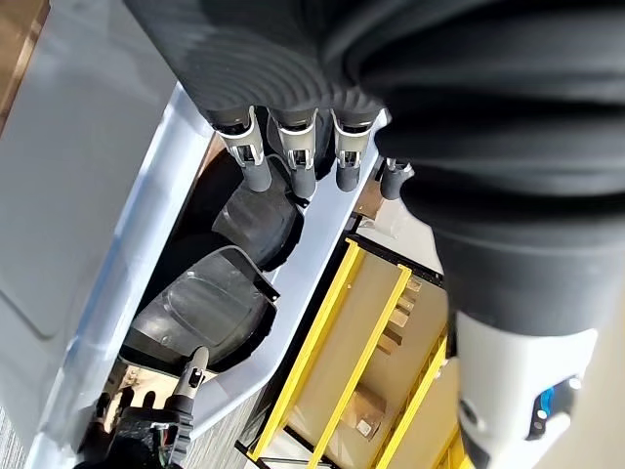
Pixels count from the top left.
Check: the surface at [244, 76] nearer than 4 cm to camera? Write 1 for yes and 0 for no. 0
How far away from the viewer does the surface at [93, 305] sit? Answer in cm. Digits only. 19.4
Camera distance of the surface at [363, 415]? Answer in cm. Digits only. 143.9
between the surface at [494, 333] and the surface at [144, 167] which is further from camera surface at [144, 167]
